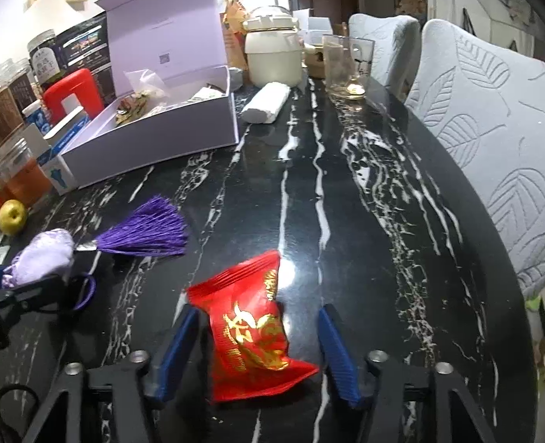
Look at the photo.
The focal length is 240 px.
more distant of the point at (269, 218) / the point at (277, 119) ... The point at (277, 119).
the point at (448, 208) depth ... 173 mm.
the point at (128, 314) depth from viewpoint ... 128 mm.
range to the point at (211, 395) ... 95 mm.
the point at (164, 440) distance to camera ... 75 mm.
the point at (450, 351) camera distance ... 97 mm.
